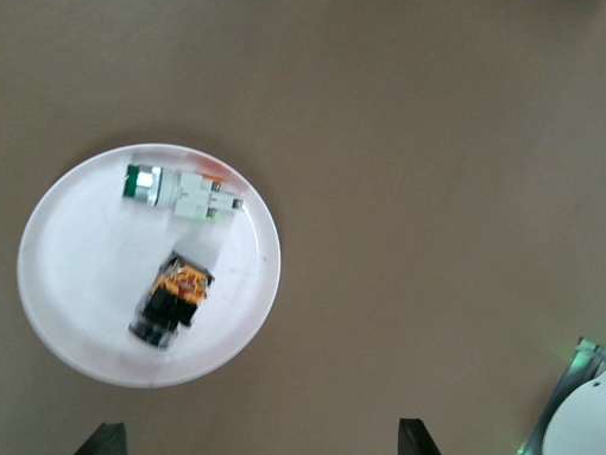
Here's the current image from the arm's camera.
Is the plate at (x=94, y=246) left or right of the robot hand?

left

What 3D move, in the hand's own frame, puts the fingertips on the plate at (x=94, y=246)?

5.3 in to the left, 2.2 in up, 6.9 in forward

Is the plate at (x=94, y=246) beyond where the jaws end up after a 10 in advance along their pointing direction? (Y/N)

N

